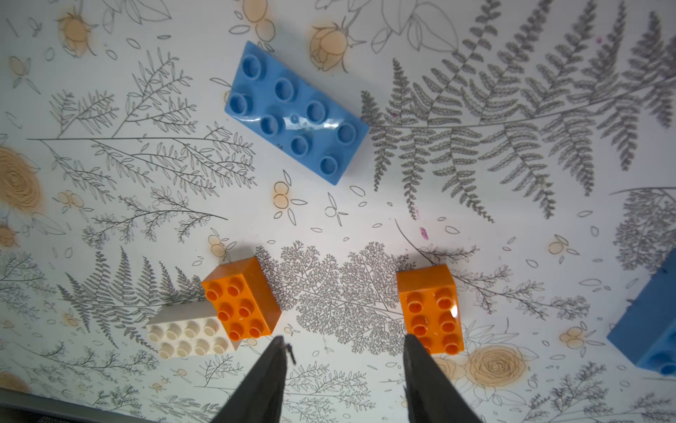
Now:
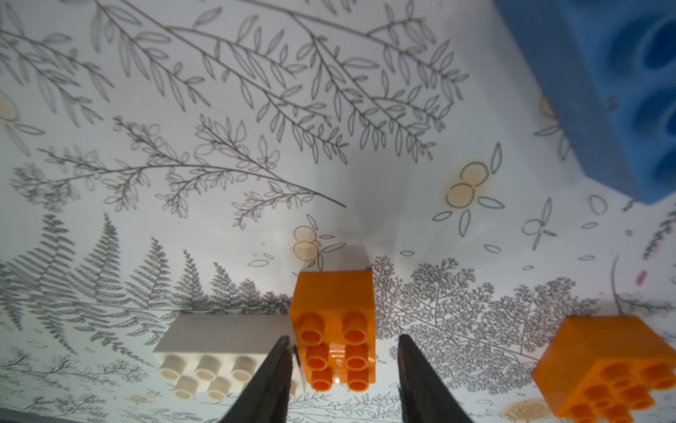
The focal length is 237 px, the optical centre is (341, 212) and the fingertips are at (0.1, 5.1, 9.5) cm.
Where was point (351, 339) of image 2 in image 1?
[232, 294]
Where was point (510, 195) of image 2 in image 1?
[307, 195]
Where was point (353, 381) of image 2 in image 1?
[250, 329]
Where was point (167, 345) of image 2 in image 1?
[153, 320]
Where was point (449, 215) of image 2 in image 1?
[281, 214]
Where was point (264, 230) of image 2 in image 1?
[193, 241]
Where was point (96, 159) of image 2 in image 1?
[113, 218]
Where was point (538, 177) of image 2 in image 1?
[314, 182]
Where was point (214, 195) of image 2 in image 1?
[165, 225]
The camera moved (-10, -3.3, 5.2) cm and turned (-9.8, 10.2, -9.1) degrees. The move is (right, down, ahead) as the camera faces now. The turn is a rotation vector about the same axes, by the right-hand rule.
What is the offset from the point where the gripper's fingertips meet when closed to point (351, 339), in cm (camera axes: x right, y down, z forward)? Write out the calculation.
Match in image 1: (232, 294)
Lens distortion: small
Without the rotation = (232, 294) rotated by (9.8, -10.2, 9.1) degrees = (172, 235)
Disparity in x = 172 − 351 = -179 px
Pixels from centre = 172 − 341 = -169 px
Depth = (focal length × move right − pixels from centre × move ahead) / disparity = (237 × (-10) − (-169) × 5.2) / (-179) = (-2370 − (-878.8)) / (-179) = -1491.2 / (-179) = 8.3 cm
Right of the camera ≈ 0.4 cm
Down from the camera ≈ 4.1 cm
From the fingertips = (right, down, depth) − fingertips = (0.4, 4.1, 8.3) − (0.1, 5.1, 9.5) = (0.3, -1.0, -1.2) cm
If I closed now, would that point be between the fingertips? maybe
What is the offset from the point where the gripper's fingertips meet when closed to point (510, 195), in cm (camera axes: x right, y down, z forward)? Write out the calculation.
Match in image 1: (307, 195)
Lens distortion: small
Without the rotation = (307, 195) rotated by (9.8, -10.2, 9.1) degrees = (267, 143)
Disparity in x = 267 − 510 = -243 px
Pixels from centre = 267 − 341 = -74 px
Depth = (focal length × move right − pixels from centre × move ahead) / disparity = (237 × (-10) − (-74) × 5.2) / (-243) = (-2370 − (-384.8)) / (-243) = -1985.2 / (-243) = 8.2 cm
Right of the camera = (x − centre x) × depth / focal length = (510 − 341) × 8.2 / 237 = 5.8 cm
Down from the camera = (y − centre y) × depth / focal length = (195 − 212) × 8.2 / 237 = -0.6 cm
From the fingertips = (right, down, depth) − fingertips = (5.8, -0.6, 8.2) − (0.1, 5.1, 9.5) = (5.7, -5.7, -1.3) cm
If I closed now, would that point be between the fingertips? no
